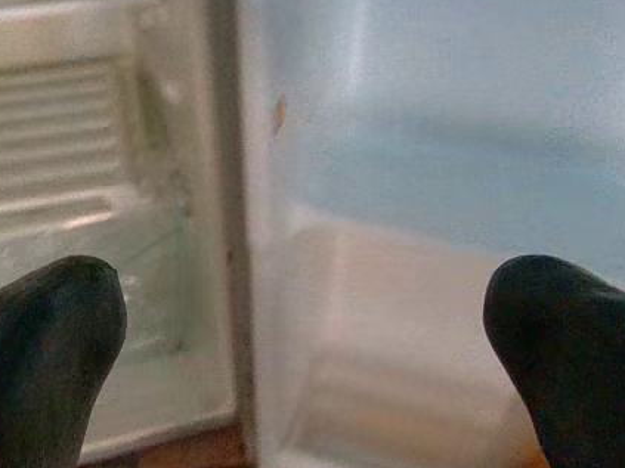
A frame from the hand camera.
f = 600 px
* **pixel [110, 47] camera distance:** 66 centimetres.
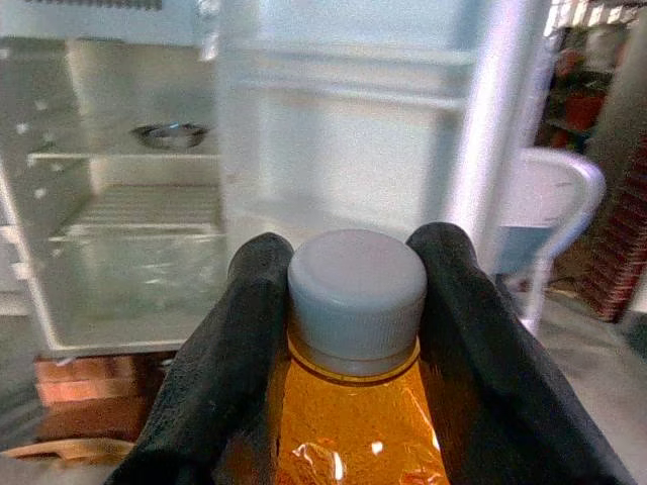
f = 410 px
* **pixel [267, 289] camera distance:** 7 centimetres.
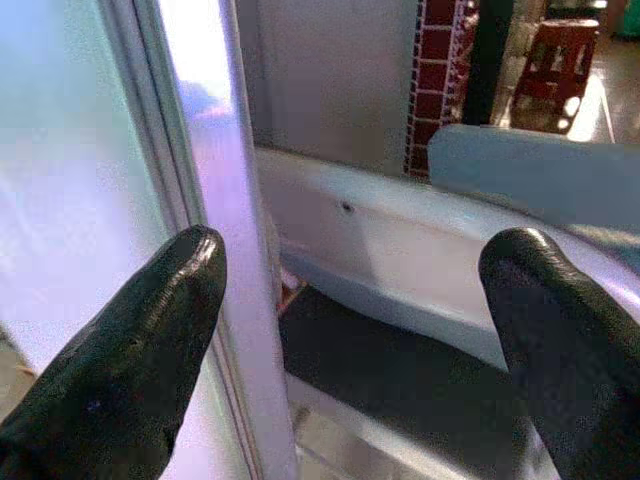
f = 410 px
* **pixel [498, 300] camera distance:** 9 centimetres.
